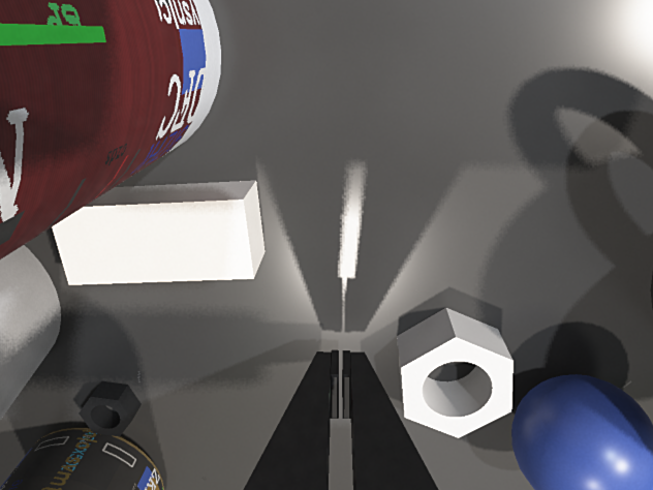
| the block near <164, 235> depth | 5.2 in |
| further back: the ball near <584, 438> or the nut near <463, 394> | The nut |
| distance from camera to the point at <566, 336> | 6.3 in |
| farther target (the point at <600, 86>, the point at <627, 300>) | The point at <627, 300> |
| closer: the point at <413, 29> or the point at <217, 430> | The point at <413, 29> |
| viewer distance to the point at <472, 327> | 6.0 in |
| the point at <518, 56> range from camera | 5.0 in |
